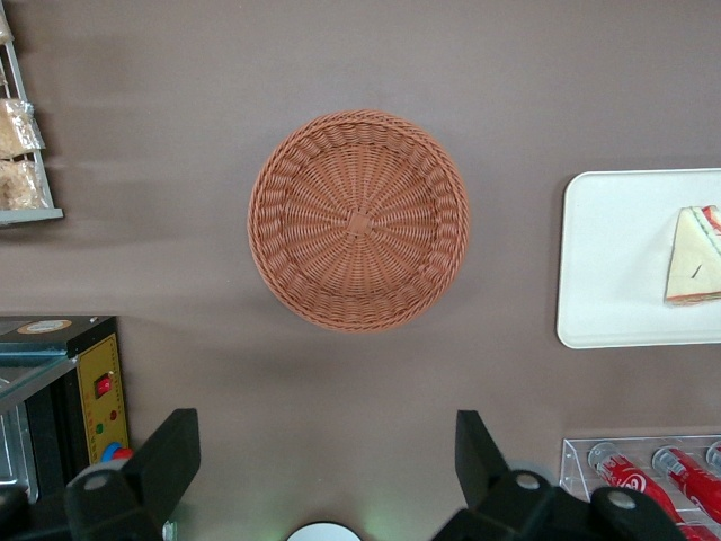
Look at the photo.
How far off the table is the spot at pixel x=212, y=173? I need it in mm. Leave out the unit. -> 0
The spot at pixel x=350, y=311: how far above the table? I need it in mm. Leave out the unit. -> 31
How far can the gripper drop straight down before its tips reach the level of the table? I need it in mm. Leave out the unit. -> 485
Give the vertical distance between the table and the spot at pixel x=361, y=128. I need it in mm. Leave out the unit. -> 43
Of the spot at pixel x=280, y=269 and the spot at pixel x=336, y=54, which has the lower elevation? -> spot at pixel x=336, y=54
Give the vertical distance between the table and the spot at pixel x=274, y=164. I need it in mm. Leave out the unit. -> 55
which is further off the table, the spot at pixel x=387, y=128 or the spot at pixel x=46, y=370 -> spot at pixel x=46, y=370
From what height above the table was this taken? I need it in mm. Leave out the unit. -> 636
